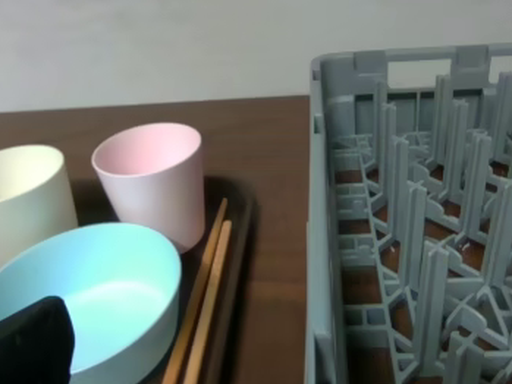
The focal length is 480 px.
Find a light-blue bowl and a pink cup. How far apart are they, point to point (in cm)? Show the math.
Light-blue bowl: at (107, 266), depth ≈ 33.5 cm
Pink cup: at (147, 159), depth ≈ 37.6 cm
Offset in the image plane ≈ 7.7 cm
Depth offset = 37.6 - 33.5 = 4.1 cm
Straight-line distance = √(offset in the image plane² + depth offset²) = √(7.7² + 4.1²) = 8.7 cm
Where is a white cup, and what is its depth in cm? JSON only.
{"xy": [16, 222], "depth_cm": 30.8}
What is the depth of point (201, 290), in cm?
31.6
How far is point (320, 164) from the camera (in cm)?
27.9
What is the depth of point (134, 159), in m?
0.37
